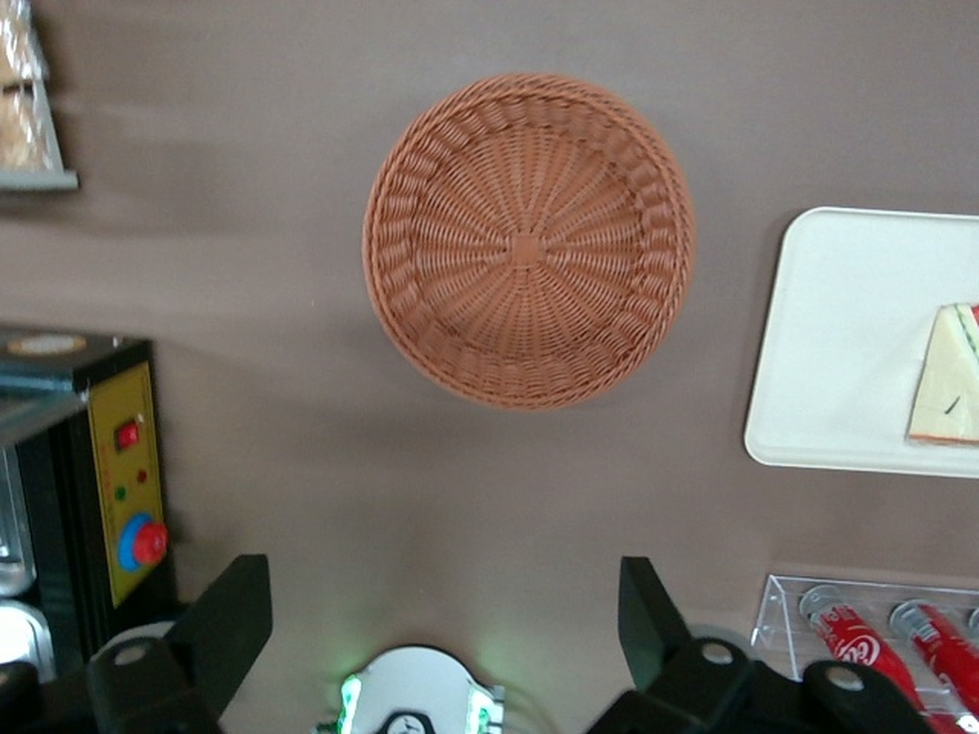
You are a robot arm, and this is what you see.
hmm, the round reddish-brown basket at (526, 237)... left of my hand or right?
right
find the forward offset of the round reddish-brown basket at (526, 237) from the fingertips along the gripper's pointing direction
42.4 cm
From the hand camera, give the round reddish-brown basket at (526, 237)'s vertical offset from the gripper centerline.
up by 11.4 cm
